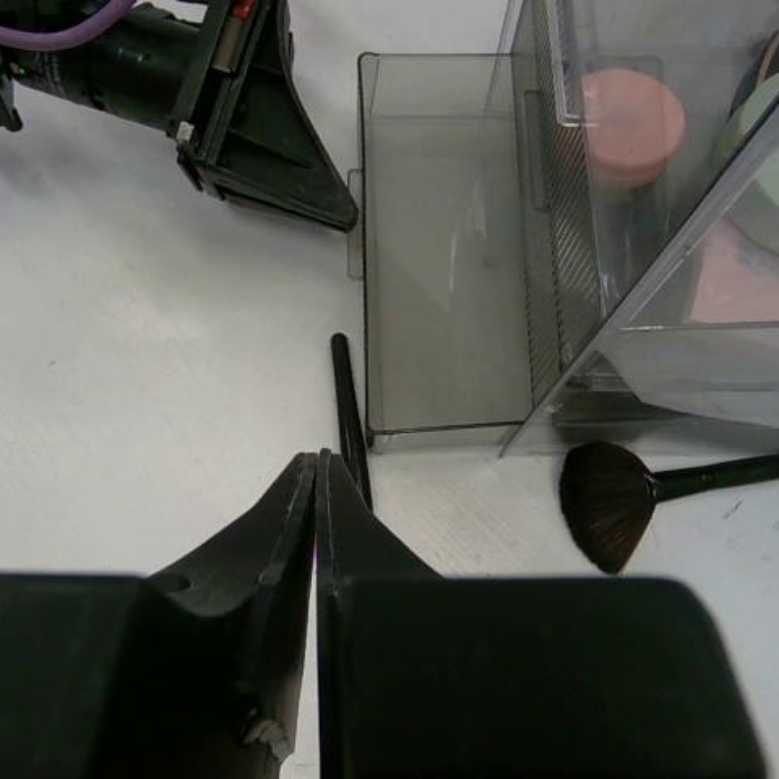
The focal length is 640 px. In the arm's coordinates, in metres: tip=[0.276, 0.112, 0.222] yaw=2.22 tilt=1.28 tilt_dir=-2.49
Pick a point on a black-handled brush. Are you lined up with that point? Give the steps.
Black-handled brush: at (612, 494)
Going straight down, the gripper lands at: (339, 577)
Offset right in the picture ≈ 0.145 m
Offset up in the picture ≈ 0.041 m
Picture right, in the arm's axes = (cos(yaw), sin(yaw)) = (cos(2.22), sin(2.22)) = (-0.605, 0.797)
Picture up, in the arm's axes = (-sin(yaw), cos(yaw)) = (-0.797, -0.605)
Move = offset right × picture right + offset up × picture up = 0.145 × (-0.605, 0.797) + 0.041 × (-0.797, -0.605) = (-0.120, 0.091) m
Goal = tip + move = (0.276, 0.112) + (-0.120, 0.091) = (0.156, 0.203) m
Distance to move = √((-0.120)² + 0.091²) = 0.151 m
Lined up (within 0.02 m)? 0.151 ≥ 0.02, so no
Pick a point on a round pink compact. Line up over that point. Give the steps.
Round pink compact: at (633, 114)
Going straight down, the gripper lands at: (339, 577)
Offset right in the picture ≈ 0.129 m
Offset up in the picture ≈ 0.176 m
Picture right, in the arm's axes = (cos(yaw), sin(yaw)) = (cos(2.22), sin(2.22)) = (-0.605, 0.797)
Picture up, in the arm's axes = (-sin(yaw), cos(yaw)) = (-0.797, -0.605)
Move = offset right × picture right + offset up × picture up = 0.129 × (-0.605, 0.797) + 0.176 × (-0.797, -0.605) = (-0.218, -0.004) m
Goal = tip + move = (0.276, 0.112) + (-0.218, -0.004) = (0.058, 0.108) m
Distance to move = √((-0.218)² + (-0.004)²) = 0.218 m
Already lined up (within 0.02 m)? 0.218 ≥ 0.02, so no
